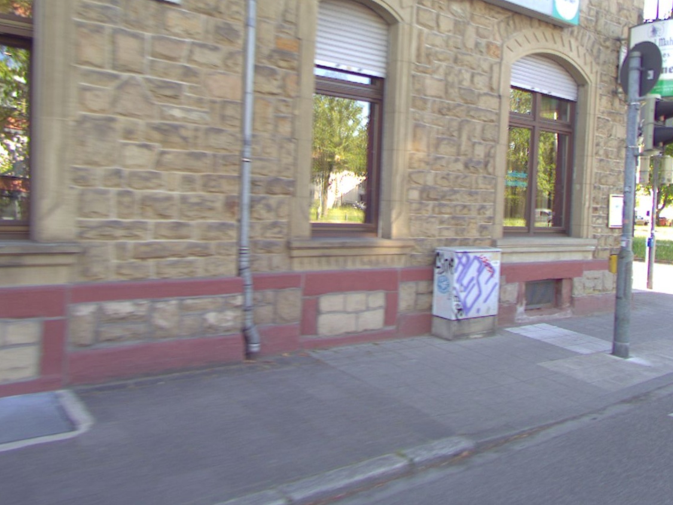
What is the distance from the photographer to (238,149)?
5339mm

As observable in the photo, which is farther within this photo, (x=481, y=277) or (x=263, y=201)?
(x=481, y=277)

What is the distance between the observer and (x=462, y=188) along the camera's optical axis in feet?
23.9

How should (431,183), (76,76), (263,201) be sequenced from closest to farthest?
(76,76), (263,201), (431,183)

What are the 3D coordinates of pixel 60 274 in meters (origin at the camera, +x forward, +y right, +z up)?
(4.50, -2.12, -0.16)

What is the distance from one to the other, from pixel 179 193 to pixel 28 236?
1.22m

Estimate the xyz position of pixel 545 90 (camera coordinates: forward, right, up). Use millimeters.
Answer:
(8896, 3125, 2336)

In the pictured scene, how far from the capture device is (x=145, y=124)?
4796 mm

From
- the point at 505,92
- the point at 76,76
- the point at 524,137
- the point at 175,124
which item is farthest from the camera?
the point at 524,137

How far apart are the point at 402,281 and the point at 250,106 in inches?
103

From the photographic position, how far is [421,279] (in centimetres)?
691

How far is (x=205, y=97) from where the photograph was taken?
5039mm

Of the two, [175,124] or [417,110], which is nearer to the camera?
[175,124]

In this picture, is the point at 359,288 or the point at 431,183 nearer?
the point at 359,288

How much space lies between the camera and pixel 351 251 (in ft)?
20.7

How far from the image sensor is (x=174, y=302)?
16.6ft

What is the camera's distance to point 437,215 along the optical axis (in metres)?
7.05

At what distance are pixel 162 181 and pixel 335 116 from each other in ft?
7.75

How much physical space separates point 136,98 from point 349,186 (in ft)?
9.17

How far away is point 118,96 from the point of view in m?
4.62

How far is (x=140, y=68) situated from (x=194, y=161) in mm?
846

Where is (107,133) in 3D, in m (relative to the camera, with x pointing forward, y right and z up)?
(4.57, -1.80, 0.90)

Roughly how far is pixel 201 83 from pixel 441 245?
3.33 metres
